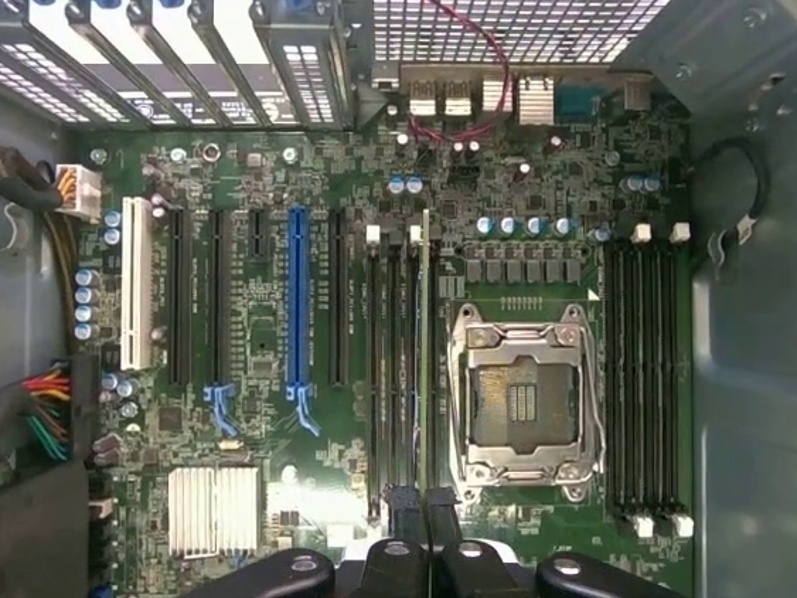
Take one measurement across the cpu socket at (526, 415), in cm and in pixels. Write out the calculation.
Real size ≈ 8.4 cm
Edges: (526, 323), (526, 485)
Size in pixels = 485 - 323 = 162 px
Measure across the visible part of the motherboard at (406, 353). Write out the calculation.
Real size ≈ 30.7 cm
Edges: (103, 361), (689, 347)
Size in pixels = √((689 - 103)² + (361 - 347)²) = 586 px
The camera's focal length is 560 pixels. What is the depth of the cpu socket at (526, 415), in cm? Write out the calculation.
Distance from the camera = focal length × real size / size in pixels = 560 × 8.4 / 162 = 29.0 cm
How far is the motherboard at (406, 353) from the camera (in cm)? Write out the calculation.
Distance from the camera = focal length × real size / size in pixels = 560 × 30.7 / 586 = 29.3 cm
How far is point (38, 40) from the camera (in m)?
0.196
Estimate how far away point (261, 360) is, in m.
0.291
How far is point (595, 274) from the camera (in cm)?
29.7
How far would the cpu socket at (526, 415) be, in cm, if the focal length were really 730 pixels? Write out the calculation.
Distance from the camera = focal length × real size / size in pixels = 730 × 8.4 / 162 = 37.9 cm
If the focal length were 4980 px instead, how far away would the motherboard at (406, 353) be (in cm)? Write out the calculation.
Distance from the camera = focal length × real size / size in pixels = 4980 × 30.7 / 586 = 260.9 cm
